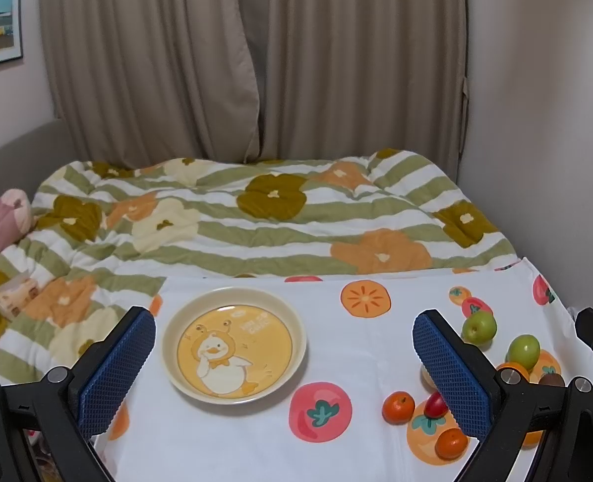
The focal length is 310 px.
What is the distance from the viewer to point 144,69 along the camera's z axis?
1122 mm

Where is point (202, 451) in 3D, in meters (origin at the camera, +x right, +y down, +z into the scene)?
(-0.105, 0.246, 0.279)

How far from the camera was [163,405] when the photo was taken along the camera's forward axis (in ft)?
1.061

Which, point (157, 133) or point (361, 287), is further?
point (157, 133)

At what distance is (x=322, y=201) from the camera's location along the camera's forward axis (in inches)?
39.54

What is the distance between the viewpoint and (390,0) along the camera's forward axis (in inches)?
38.99

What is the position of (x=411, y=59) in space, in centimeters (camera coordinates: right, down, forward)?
(55.7, -84.7, 118.9)

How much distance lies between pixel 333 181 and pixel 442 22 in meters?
0.979

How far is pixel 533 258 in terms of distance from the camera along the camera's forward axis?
0.901 metres

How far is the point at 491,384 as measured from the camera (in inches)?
2.63

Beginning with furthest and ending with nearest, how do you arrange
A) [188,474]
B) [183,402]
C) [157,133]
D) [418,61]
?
[157,133] > [418,61] > [183,402] > [188,474]

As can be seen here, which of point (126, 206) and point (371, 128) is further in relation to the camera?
point (371, 128)

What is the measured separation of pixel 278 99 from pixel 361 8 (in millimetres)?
581

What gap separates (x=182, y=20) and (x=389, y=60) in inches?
37.36

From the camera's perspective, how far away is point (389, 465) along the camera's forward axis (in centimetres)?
26.1

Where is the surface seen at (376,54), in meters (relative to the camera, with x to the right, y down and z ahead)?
(0.369, -0.836, 1.163)

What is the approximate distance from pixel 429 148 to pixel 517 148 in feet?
1.804

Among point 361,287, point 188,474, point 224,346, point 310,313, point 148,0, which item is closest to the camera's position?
point 188,474

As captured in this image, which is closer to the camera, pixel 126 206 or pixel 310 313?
pixel 310 313

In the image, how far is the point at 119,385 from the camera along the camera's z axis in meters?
0.079

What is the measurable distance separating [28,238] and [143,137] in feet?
2.762

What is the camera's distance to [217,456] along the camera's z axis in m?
0.275

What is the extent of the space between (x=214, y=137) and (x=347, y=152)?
0.646 metres
